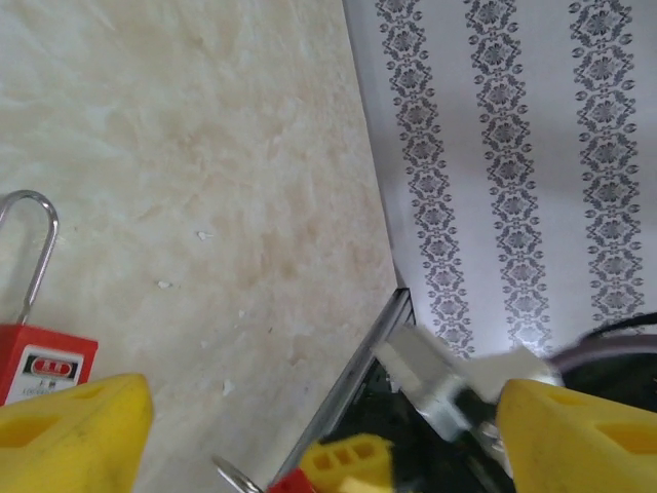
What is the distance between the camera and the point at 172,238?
0.891ft

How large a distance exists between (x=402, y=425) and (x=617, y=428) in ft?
0.541

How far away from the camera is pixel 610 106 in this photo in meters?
0.576

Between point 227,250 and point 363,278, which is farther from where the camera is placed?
point 363,278

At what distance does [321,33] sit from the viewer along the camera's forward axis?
53.8 centimetres

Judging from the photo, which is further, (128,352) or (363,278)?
(363,278)

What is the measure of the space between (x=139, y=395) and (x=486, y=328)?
0.757 m

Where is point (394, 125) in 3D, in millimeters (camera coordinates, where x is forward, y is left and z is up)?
(703, -127, 216)

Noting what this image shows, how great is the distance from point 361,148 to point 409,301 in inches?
12.53

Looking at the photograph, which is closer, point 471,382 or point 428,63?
point 471,382

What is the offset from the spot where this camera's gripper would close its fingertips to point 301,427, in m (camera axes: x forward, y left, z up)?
(0.298, 0.021, -0.139)

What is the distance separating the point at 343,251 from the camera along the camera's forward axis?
52.3 centimetres

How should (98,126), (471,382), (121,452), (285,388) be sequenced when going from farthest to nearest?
(285,388)
(98,126)
(471,382)
(121,452)

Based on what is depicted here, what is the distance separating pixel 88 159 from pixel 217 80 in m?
0.147

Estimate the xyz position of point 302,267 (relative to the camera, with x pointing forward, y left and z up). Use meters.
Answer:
(0.426, 0.020, -0.019)

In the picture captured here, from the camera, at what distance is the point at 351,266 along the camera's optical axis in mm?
543

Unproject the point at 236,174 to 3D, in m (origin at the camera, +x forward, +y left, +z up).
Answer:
(0.341, 0.072, 0.064)

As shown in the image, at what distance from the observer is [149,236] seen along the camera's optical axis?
0.255 metres

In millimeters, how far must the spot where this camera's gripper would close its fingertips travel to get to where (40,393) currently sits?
146

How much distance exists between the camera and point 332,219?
504 mm

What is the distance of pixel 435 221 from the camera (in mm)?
726

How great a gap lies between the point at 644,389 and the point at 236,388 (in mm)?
254

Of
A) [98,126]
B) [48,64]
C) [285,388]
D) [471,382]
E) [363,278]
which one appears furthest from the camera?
[363,278]

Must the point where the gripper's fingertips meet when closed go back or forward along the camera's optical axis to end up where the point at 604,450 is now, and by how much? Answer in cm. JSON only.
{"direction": "back", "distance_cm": 3.2}

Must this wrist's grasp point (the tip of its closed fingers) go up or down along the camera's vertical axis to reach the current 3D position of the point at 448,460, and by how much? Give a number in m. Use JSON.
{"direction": "down", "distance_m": 0.071}

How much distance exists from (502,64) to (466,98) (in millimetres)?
68

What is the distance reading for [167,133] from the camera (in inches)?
10.93
